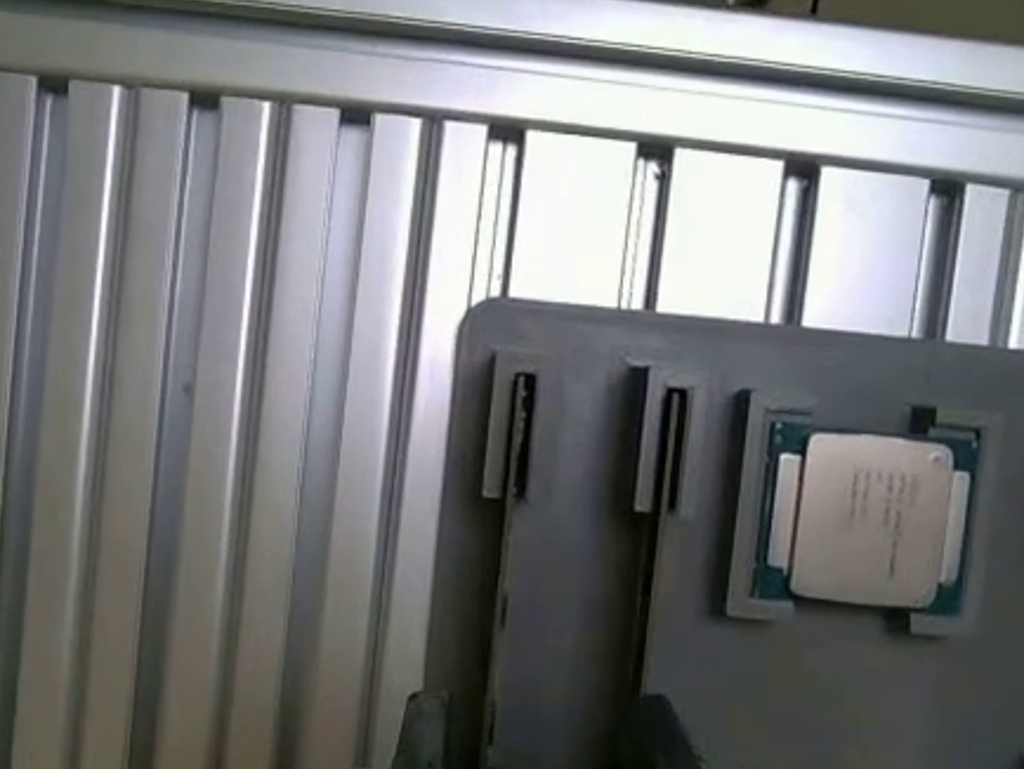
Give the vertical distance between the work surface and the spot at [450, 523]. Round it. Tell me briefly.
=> Its height is 0 cm.
